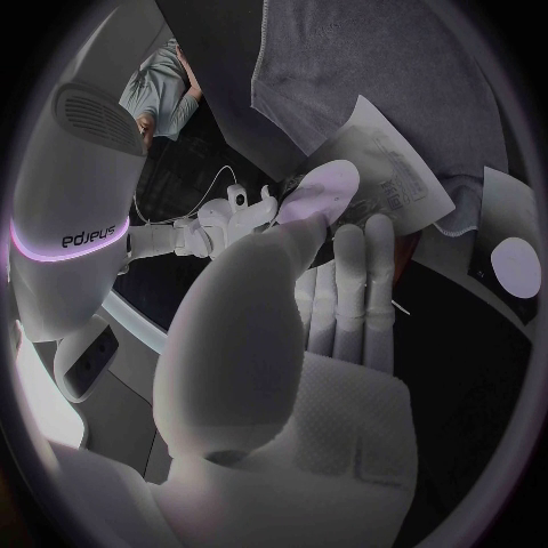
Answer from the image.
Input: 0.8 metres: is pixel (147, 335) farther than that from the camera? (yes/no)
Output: Yes.
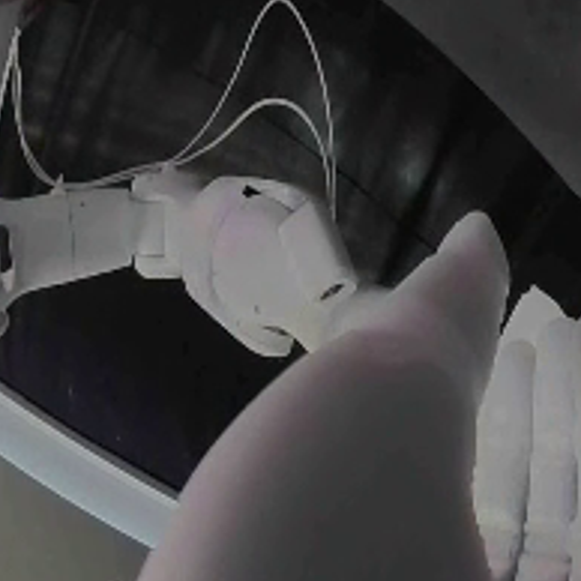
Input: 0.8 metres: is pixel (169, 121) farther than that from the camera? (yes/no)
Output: Yes.
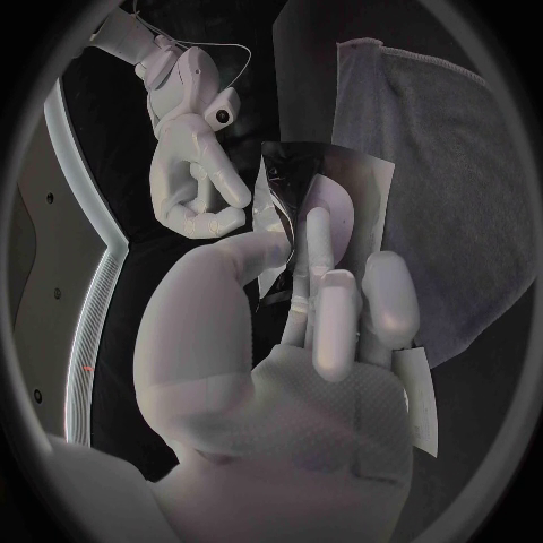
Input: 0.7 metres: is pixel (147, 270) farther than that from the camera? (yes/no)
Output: Yes.
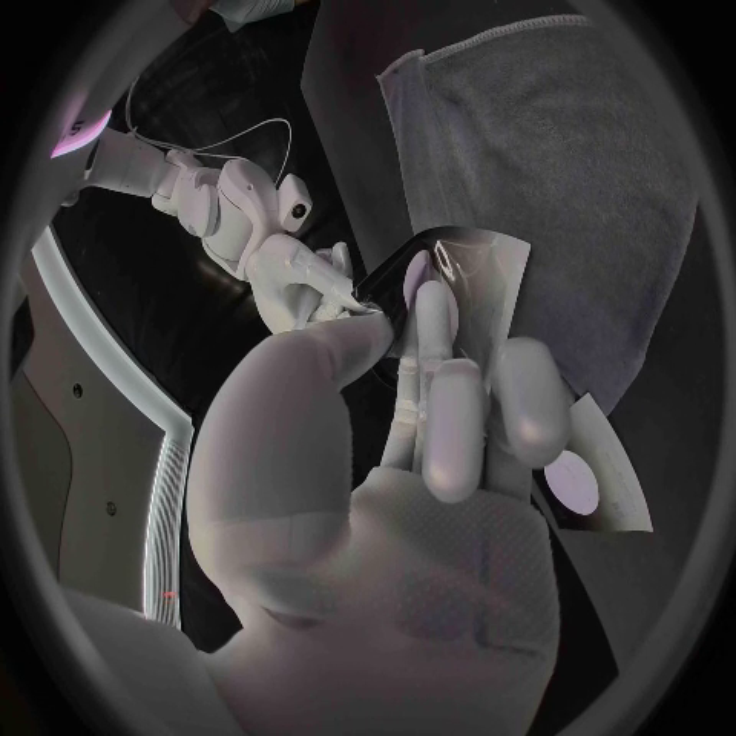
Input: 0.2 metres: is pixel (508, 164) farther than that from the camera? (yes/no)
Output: No.
